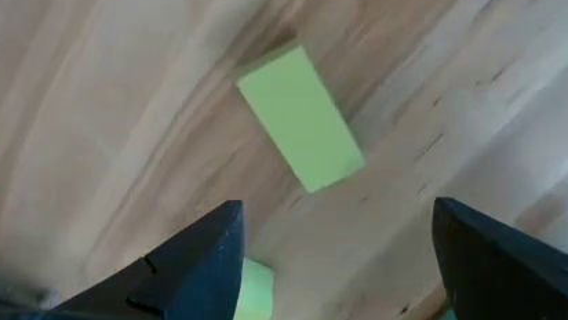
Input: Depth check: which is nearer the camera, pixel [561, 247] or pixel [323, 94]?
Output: pixel [323, 94]
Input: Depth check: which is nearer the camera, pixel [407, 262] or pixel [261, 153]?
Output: pixel [261, 153]
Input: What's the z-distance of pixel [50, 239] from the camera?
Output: 24.2 cm
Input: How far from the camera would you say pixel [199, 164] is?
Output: 21.6 cm
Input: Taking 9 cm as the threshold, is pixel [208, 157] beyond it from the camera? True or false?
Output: true
